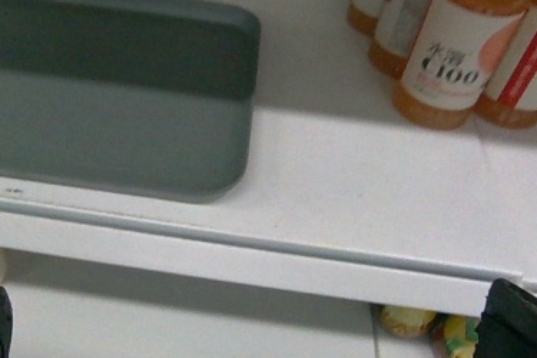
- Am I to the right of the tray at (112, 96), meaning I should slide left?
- yes
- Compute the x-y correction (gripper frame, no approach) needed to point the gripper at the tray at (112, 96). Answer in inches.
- It's 3.0 inches to the left and 4.2 inches down in the gripper's frame.
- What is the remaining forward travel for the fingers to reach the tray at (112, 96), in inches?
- The tray at (112, 96) is 13.8 inches ahead.
